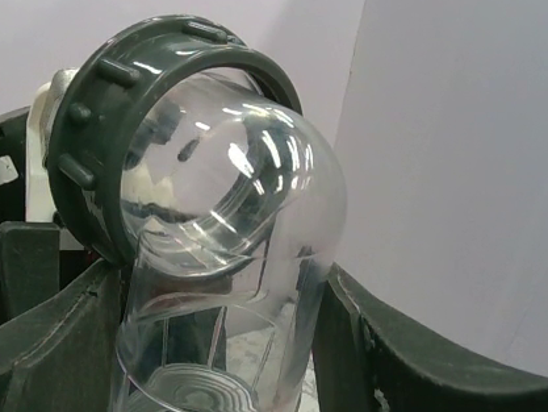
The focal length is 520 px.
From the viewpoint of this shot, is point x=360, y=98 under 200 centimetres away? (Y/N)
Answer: Y.
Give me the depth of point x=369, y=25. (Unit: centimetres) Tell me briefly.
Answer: Point x=369, y=25 has a depth from the camera of 89.1 centimetres.
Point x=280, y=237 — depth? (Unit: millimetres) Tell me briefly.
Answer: The distance between the lens and point x=280, y=237 is 107 millimetres.
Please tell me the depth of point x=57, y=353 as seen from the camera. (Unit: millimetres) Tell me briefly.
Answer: The depth of point x=57, y=353 is 82 millimetres.
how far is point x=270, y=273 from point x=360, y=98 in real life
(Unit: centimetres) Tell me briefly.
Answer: The distance from point x=360, y=98 to point x=270, y=273 is 85.0 centimetres.
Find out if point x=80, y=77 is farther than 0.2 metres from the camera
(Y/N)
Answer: N.
